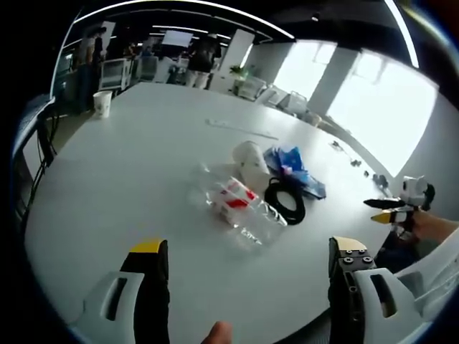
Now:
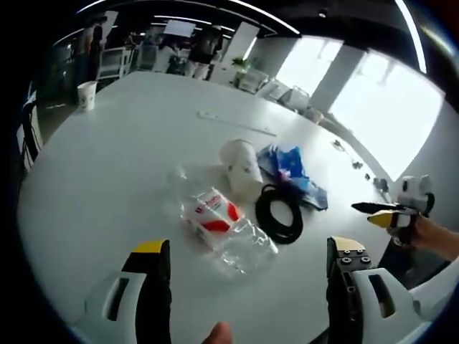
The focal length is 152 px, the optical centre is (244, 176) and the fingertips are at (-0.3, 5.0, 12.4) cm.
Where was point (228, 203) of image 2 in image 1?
[246, 189]
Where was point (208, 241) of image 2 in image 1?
[230, 219]
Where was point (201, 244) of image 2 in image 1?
[224, 223]
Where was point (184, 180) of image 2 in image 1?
[207, 173]
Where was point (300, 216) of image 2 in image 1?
[303, 204]
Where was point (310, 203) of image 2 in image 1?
[311, 193]
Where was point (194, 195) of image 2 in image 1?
[218, 182]
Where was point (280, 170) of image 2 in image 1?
[283, 166]
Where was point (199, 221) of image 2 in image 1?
[225, 201]
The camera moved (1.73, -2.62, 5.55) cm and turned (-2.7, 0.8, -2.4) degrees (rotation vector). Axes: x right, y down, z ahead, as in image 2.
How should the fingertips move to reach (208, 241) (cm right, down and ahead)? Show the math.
Same point in image 1: (230, 219)
Lens distortion: too large to triangulate
Estimated depth ≈ 16.4 cm
Right of the camera ≈ -4.2 cm
Down from the camera ≈ 7.6 cm
From the fingertips = (right, down, depth) - fingertips = (-4.2, 7.6, 16.4) - (-0.3, 5.0, 12.4) = (-3.9, 2.6, 4.0) cm
Between the fingers? no
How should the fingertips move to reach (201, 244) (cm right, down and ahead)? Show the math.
Same point in image 1: (224, 223)
Lens distortion: too large to triangulate
Estimated depth ≈ 18.2 cm
Right of the camera ≈ -5.6 cm
Down from the camera ≈ 9.0 cm
From the fingertips = (right, down, depth) - fingertips = (-5.6, 9.0, 18.2) - (-0.3, 5.0, 12.4) = (-5.3, 4.0, 5.8) cm
Between the fingers? no
